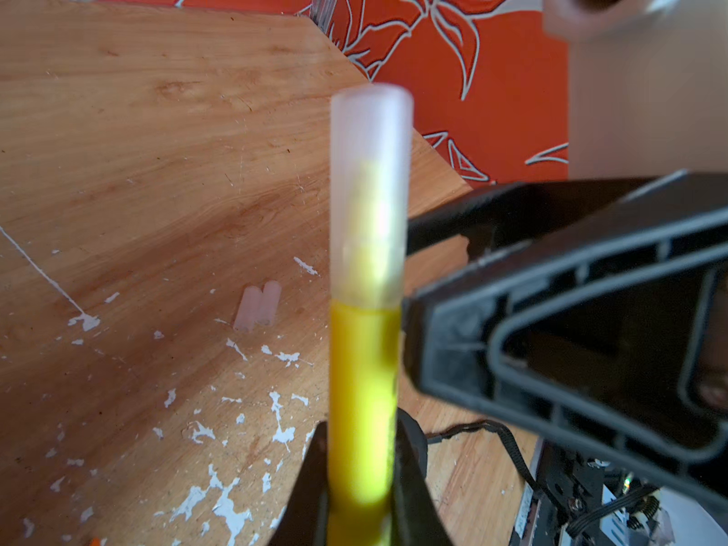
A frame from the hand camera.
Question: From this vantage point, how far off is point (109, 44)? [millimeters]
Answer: I'd estimate 335 mm.

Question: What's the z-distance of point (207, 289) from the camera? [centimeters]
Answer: Maybe 26 cm.

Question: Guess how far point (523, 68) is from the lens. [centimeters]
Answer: About 51 cm from the camera.

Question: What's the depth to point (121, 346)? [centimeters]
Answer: Depth: 21 cm.

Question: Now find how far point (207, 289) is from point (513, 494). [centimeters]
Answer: The distance is about 33 cm.

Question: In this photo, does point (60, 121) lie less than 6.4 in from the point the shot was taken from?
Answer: No

